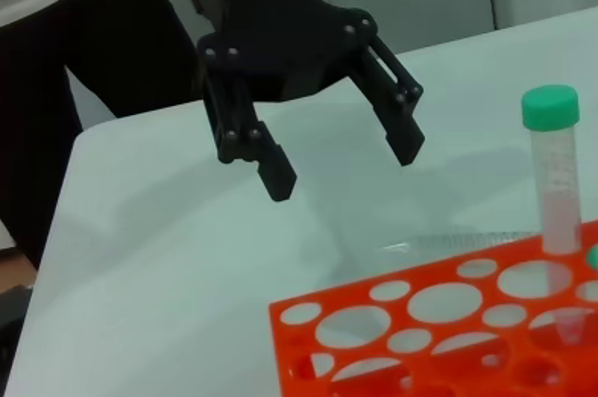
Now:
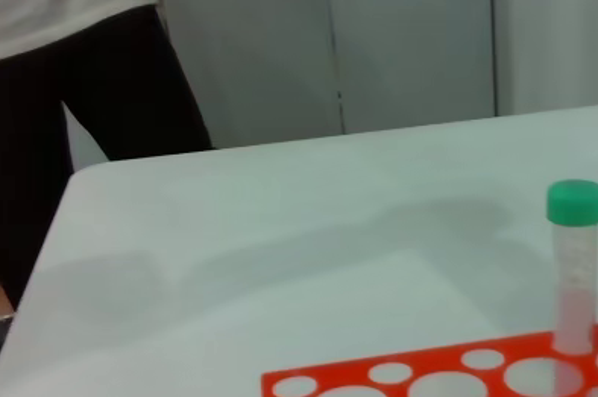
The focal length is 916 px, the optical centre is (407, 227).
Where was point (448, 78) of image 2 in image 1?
[442, 0]
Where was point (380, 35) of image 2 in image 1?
out of view
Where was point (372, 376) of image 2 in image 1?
[373, 295]
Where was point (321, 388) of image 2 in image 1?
[325, 312]
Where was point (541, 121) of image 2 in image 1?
[530, 34]
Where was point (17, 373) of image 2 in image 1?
[44, 330]
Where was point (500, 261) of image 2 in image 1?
[497, 176]
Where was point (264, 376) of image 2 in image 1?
[272, 306]
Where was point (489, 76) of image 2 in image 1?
out of view
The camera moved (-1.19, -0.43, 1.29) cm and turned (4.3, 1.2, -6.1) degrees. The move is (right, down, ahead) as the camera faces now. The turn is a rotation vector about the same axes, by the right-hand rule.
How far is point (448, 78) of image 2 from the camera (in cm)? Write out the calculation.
In image 1: (442, 0)
Lens distortion: small
With the camera's turn undone = (442, 0) rotated by (-4.3, -1.2, 6.1) degrees = (442, 76)
Parallax in x = 442 − 448 = -6 px, too small to triangulate
Estimated depth ≈ 224.7 cm
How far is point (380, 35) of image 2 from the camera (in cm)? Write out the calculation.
In image 1: out of view, so can't triangulate
Estimated depth ≈ 219.1 cm
